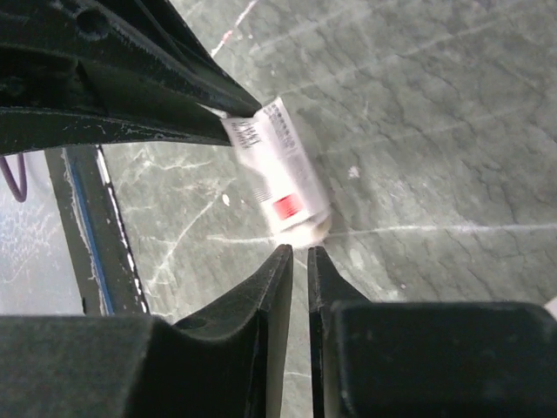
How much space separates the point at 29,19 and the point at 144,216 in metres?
0.224

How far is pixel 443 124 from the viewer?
14.4 cm

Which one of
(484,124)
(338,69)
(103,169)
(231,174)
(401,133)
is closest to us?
(484,124)

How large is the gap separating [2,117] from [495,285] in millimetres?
169

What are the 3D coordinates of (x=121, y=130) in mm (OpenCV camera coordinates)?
(-57, -29, 143)

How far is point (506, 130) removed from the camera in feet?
0.421

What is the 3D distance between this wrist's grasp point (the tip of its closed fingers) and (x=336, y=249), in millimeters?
40

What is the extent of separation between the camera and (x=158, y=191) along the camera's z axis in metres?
0.296

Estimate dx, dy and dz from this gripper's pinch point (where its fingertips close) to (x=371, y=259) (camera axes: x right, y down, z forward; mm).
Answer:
(34, 5, 22)

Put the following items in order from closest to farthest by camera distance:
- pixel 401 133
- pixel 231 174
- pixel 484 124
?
pixel 484 124 < pixel 401 133 < pixel 231 174

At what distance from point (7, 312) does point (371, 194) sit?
0.668m

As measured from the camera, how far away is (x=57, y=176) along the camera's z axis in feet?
1.404

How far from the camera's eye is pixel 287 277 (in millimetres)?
133

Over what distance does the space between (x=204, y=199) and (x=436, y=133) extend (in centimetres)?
15.9

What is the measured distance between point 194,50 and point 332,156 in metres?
0.076

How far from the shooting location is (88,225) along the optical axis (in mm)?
388

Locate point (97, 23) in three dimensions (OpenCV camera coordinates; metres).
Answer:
(-0.051, -0.052, 0.111)

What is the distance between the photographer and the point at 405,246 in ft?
0.521

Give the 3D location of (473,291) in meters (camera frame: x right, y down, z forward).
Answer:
(0.076, 0.032, 0.140)

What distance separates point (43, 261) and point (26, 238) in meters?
0.069

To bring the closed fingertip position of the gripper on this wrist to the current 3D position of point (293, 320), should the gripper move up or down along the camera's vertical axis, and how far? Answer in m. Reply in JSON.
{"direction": "down", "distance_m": 0.043}

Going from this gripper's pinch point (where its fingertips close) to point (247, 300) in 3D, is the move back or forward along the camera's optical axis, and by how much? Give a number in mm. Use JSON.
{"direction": "back", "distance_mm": 59}

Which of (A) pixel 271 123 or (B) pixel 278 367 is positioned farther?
(A) pixel 271 123

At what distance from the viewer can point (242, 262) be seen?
234 millimetres

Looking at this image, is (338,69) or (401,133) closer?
(401,133)

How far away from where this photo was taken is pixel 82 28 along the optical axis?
0.109 m

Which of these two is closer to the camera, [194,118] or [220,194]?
[194,118]
